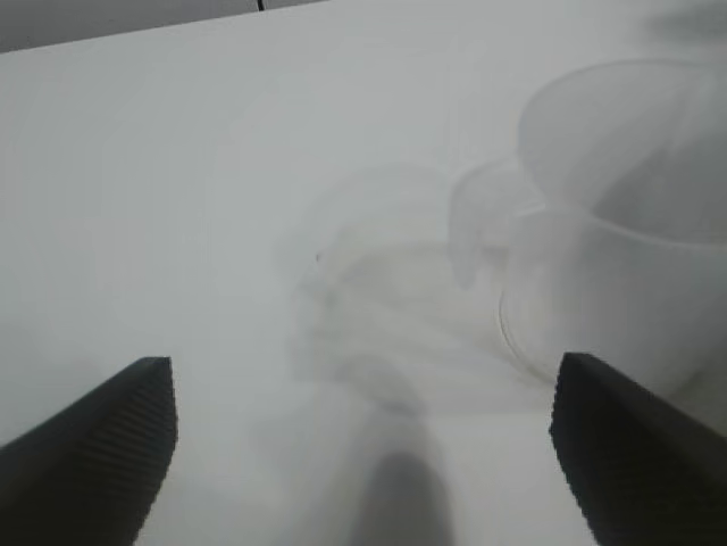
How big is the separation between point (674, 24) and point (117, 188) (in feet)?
0.979

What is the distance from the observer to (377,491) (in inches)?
6.88

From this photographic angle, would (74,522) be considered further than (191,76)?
No

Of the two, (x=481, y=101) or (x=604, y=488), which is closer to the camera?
(x=604, y=488)

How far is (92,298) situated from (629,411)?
8.07 inches

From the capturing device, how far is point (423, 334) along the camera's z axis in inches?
8.17

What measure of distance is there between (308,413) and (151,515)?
5.4 centimetres

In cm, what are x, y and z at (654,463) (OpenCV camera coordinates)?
(4.2, 3.0, 8.7)

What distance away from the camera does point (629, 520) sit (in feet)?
0.310

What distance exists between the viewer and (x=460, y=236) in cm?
23.5

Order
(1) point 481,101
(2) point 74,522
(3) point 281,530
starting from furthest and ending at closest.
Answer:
1. (1) point 481,101
2. (3) point 281,530
3. (2) point 74,522

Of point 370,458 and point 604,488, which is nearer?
point 604,488

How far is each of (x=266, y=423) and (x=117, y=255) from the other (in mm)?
106

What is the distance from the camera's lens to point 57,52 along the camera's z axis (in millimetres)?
363

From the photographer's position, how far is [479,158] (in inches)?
10.38

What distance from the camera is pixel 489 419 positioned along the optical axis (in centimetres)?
18.6

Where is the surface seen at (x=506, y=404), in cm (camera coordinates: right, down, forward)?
(4.3, 4.7, 18.8)

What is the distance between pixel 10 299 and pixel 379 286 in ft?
0.486

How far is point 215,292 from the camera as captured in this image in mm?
229

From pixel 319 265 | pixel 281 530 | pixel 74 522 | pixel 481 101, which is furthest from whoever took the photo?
pixel 481 101

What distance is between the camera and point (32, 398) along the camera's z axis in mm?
206

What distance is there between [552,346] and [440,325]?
0.039 metres

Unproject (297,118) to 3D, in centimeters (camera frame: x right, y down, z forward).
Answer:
(-3.7, -7.0, 29.6)
